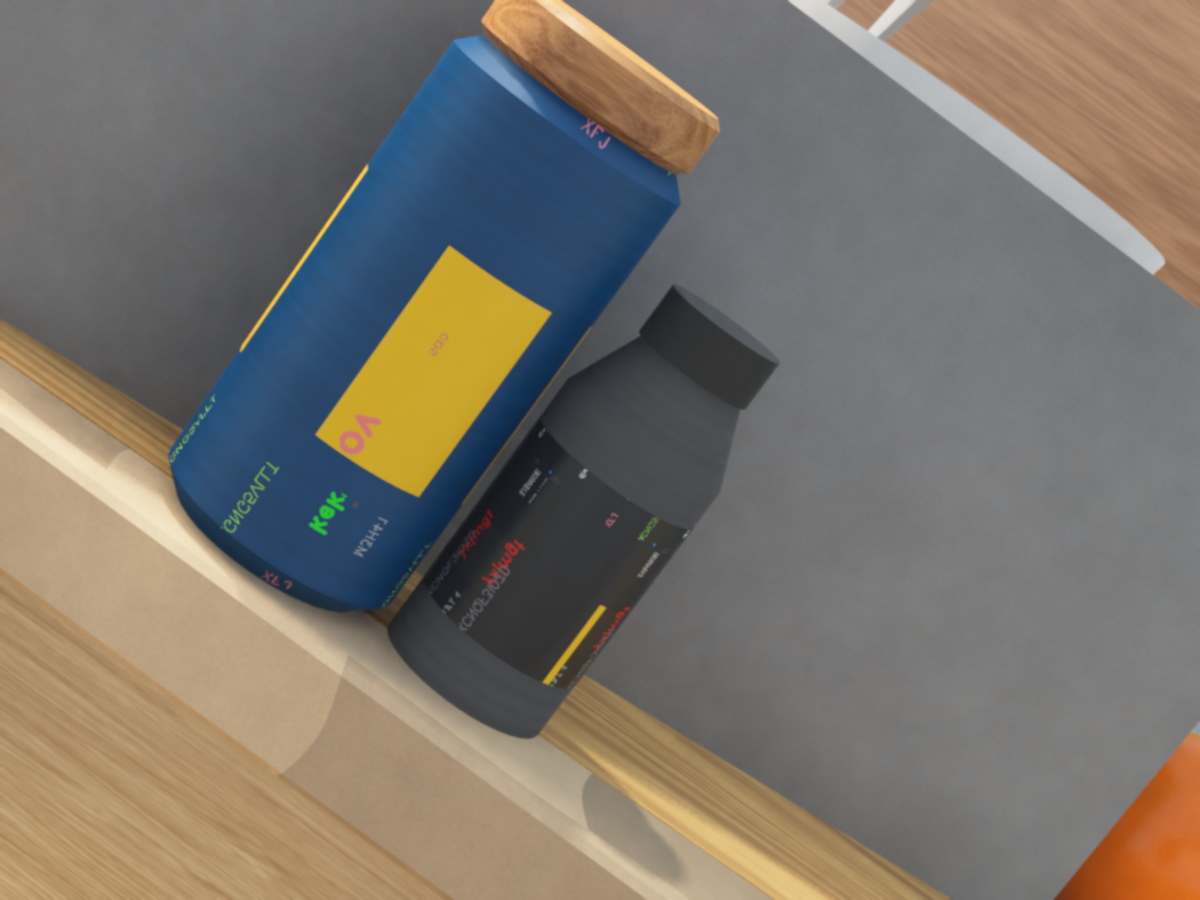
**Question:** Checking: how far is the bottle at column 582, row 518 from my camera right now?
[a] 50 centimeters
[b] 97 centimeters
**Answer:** [a]

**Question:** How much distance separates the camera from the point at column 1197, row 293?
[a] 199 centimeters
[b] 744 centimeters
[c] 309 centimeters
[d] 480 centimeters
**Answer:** [c]

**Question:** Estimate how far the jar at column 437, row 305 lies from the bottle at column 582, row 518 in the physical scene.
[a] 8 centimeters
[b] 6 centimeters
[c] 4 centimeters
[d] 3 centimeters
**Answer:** [b]

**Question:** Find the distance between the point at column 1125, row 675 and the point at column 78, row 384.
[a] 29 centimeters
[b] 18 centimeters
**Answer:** [a]

